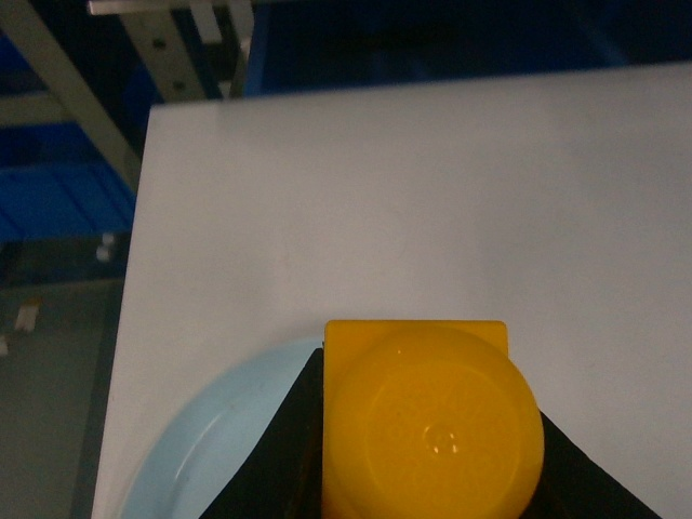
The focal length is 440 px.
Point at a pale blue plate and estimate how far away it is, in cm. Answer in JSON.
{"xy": [205, 454], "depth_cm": 20.2}
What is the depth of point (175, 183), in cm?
28.4
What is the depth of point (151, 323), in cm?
23.9
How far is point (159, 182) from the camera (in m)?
0.28
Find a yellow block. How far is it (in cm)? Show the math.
Location: (426, 434)
Opposite edges: (323, 420), (541, 420)
Apparent size = 541 - 323 = 218 px
Real size: about 3.2 cm
Distance from the camera = focal length * real size / apparent size = 440 * 3.2 / 218 = 6.5 cm
